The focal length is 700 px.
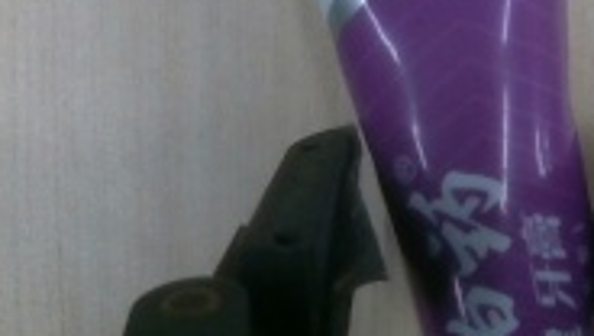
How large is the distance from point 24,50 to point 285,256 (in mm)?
80

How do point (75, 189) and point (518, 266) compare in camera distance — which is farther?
point (75, 189)

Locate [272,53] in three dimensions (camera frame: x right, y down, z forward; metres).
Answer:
(-0.004, -0.019, 0.120)

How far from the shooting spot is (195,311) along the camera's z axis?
6.7cm

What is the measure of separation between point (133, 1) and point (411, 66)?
0.062 m

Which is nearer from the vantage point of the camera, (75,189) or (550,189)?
(550,189)

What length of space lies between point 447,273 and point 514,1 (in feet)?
0.105

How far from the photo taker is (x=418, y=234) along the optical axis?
0.267ft

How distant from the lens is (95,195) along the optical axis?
13.5 centimetres

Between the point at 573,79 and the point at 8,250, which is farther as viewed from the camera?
the point at 8,250

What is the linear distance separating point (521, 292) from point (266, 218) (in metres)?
0.030

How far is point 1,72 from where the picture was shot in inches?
5.17

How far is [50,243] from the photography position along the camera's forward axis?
139 mm

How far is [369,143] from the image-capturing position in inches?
3.31

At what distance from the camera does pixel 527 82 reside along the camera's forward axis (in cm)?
7.6

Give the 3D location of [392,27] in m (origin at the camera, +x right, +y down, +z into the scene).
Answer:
(0.011, -0.016, 0.078)

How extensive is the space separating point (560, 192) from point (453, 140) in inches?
0.56

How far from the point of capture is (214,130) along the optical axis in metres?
0.126

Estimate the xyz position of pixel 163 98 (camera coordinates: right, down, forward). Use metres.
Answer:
(-0.022, -0.012, 0.126)

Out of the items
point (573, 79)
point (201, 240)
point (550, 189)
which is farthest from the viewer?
point (201, 240)

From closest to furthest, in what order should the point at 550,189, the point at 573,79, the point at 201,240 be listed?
the point at 550,189 < the point at 573,79 < the point at 201,240

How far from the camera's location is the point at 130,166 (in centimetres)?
13.1
